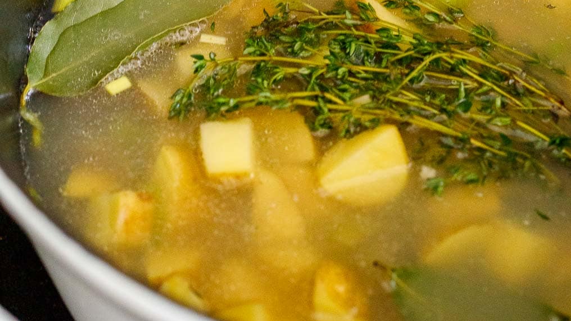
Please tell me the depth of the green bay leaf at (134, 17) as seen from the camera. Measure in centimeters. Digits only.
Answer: 45.6
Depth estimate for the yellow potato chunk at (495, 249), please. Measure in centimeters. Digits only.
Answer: 41.4
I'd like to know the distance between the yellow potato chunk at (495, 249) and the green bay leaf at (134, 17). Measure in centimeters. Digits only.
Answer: 12.8
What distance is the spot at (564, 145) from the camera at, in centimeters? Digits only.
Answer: 42.0
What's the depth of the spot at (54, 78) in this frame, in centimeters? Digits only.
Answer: 45.0
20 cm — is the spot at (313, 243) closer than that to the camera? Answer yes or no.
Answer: No
